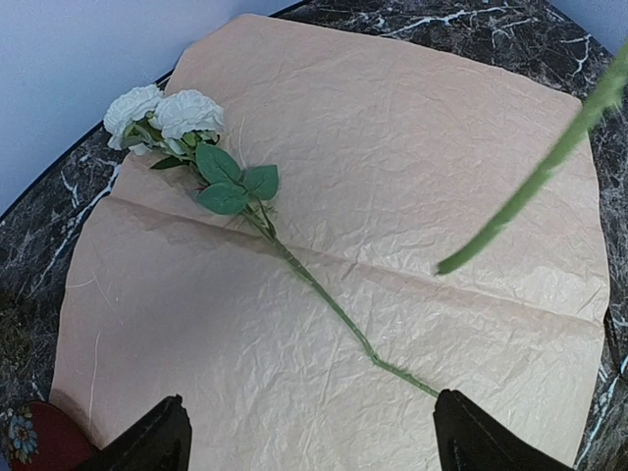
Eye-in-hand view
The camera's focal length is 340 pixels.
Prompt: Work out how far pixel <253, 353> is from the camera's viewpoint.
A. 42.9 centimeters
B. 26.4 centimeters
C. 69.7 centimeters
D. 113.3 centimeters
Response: B

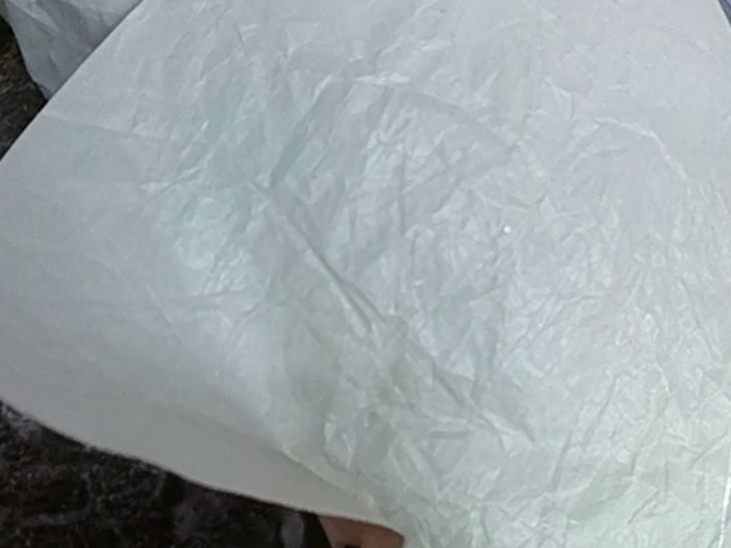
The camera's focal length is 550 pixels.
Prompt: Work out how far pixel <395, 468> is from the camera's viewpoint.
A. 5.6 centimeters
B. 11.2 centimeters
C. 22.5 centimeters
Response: B

